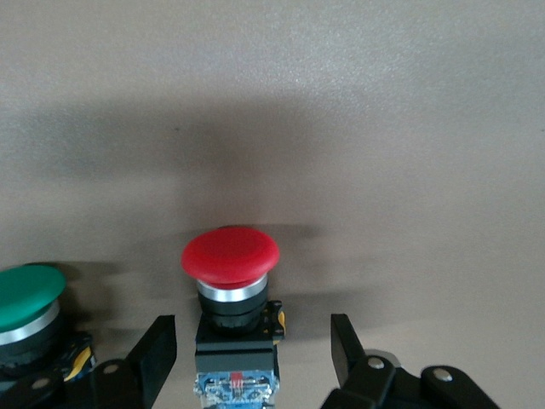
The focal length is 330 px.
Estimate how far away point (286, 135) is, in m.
0.139
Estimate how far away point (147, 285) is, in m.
0.159
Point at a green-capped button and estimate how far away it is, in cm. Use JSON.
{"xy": [29, 287], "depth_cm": 14.0}
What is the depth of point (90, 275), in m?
0.157
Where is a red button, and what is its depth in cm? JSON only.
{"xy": [227, 257], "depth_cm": 13.1}
